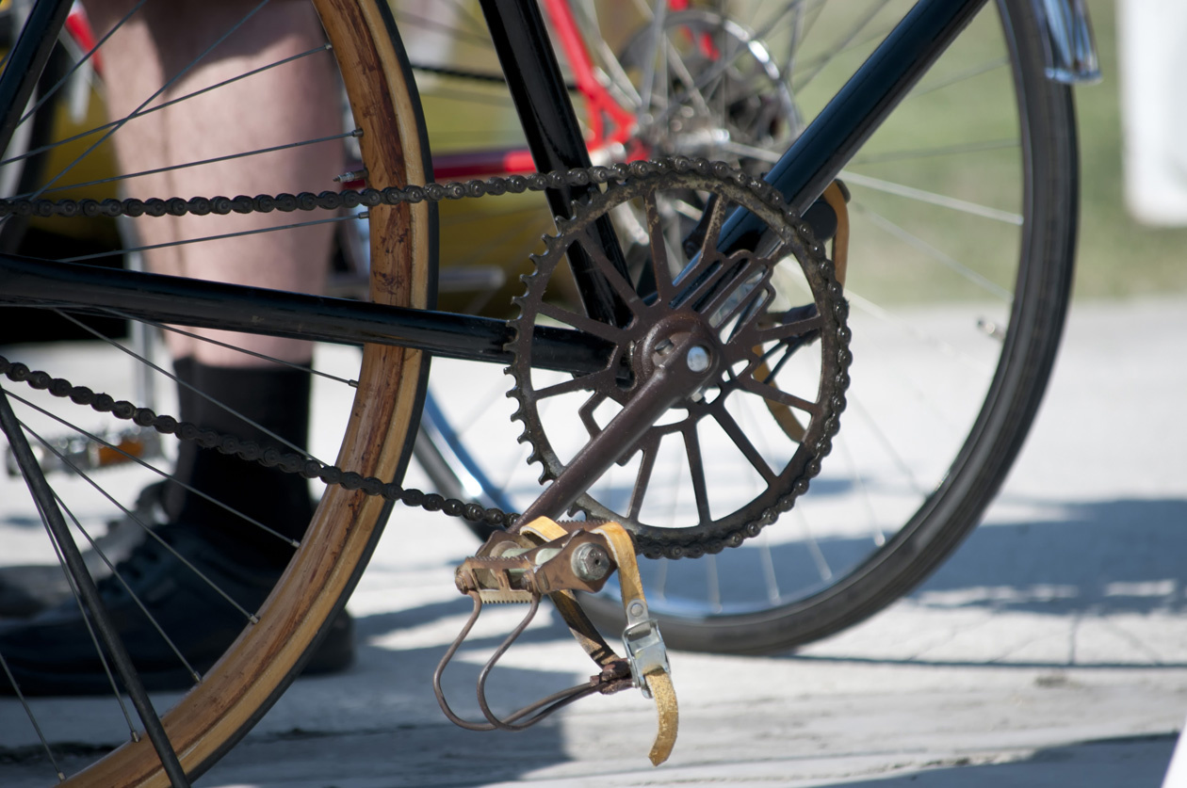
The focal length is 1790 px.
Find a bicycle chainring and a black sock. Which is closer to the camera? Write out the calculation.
Bicycle chainring: at (747, 333), depth ≈ 98.7 cm
Black sock: at (236, 474), depth ≈ 119.5 cm
Compare the depths: 98.7 < 119.5
Closer: bicycle chainring
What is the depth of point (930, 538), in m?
1.193
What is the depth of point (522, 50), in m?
0.976
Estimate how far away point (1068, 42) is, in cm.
111.4
